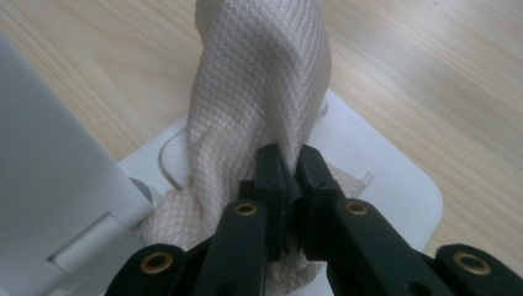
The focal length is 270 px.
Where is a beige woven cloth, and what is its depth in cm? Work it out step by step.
Position in the image: (262, 79)
Endpoints: (190, 111), (306, 140)
Size in pixels = √((306 - 190)² + (140 - 111)²) = 120 px
Real size ≈ 4.6 cm
Distance = focal length · real size / size in pixels = 270 · 4.6 / 120 = 10.3 cm
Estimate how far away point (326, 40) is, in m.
0.101
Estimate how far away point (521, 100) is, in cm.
19.9
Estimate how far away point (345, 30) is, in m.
0.204
